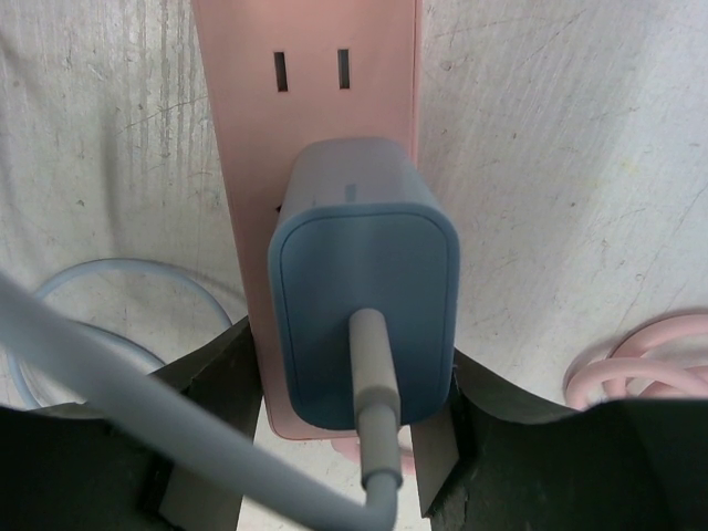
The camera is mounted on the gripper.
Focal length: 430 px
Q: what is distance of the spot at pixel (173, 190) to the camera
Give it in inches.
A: About 5.0 inches.
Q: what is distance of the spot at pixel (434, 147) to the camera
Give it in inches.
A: About 4.9 inches.
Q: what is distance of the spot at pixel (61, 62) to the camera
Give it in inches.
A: About 4.3 inches.
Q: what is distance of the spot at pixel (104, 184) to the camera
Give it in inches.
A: About 4.9 inches.
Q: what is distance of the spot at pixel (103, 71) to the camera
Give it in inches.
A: About 4.3 inches.
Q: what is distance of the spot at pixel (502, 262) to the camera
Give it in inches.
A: About 5.7 inches.
